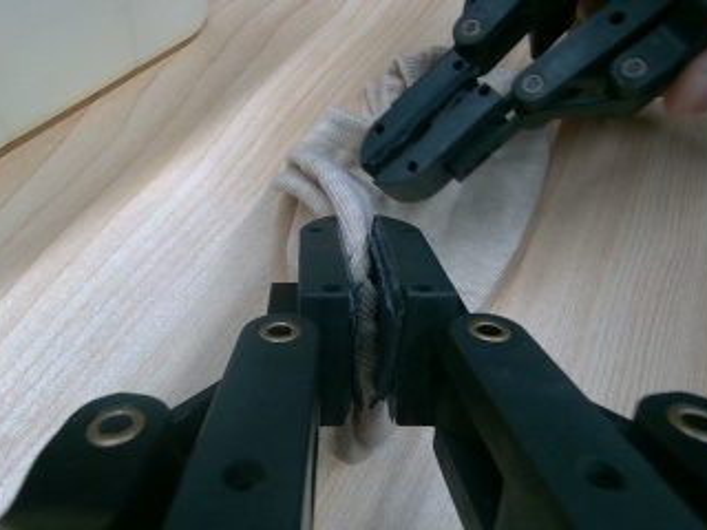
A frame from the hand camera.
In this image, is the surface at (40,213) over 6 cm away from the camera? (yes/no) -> yes
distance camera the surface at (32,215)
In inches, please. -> In camera coordinates, the surface at (32,215) has a depth of 5.8 in.
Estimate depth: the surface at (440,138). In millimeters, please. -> Looking through the camera, the surface at (440,138) is about 132 mm away.
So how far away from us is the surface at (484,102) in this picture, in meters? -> From the lens, the surface at (484,102) is about 0.129 m away.
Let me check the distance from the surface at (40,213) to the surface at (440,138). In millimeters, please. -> The 3D distance between the surface at (40,213) and the surface at (440,138) comes to 127 mm.
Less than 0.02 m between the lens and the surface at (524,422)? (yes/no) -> no
